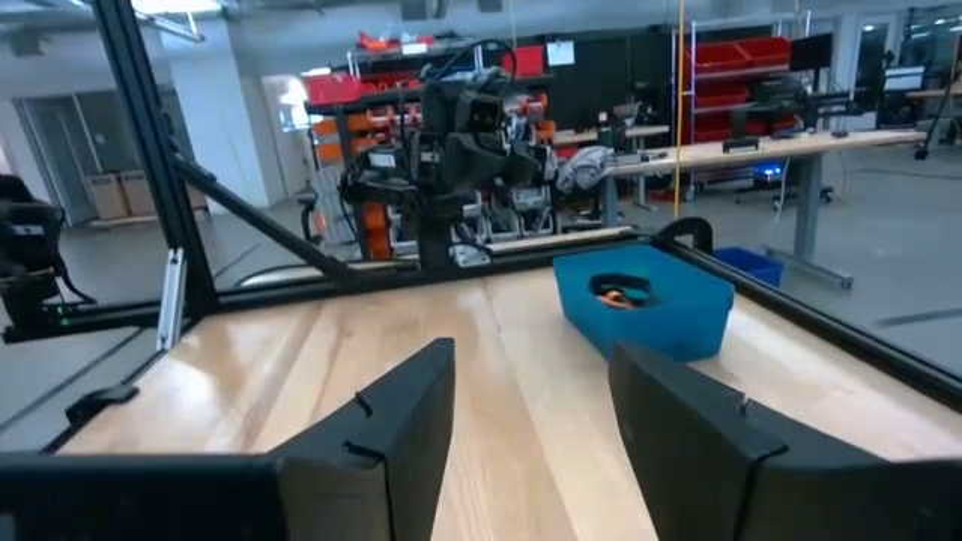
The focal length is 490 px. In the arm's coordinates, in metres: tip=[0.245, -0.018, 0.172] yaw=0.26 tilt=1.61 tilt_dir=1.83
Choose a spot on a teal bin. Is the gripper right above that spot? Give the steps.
Teal bin: pixel (677, 325)
Spot straight below the gripper: below the picture
Offset right in the picture ≈ 0.147 m
Offset up in the picture ≈ 0.303 m
Picture right, in the arm's axes = (cos(yaw), sin(yaw)) = (cos(0.26), sin(0.26)) = (0.966, 0.257)
Picture up, in the arm's axes = (-sin(yaw), cos(yaw)) = (-0.257, 0.966)
Move = offset right · picture right + offset up · picture up = 0.147 · (0.966, 0.257) + 0.303 · (-0.257, 0.966) = (0.064, 0.330) m
Target = tip + move = (0.245, -0.018) + (0.064, 0.330) = (0.309, 0.312) m
Length of the move = √(0.064² + 0.330²) = 0.336 m
Lined up (within 0.02 m)? 0.336 ≥ 0.02, so no
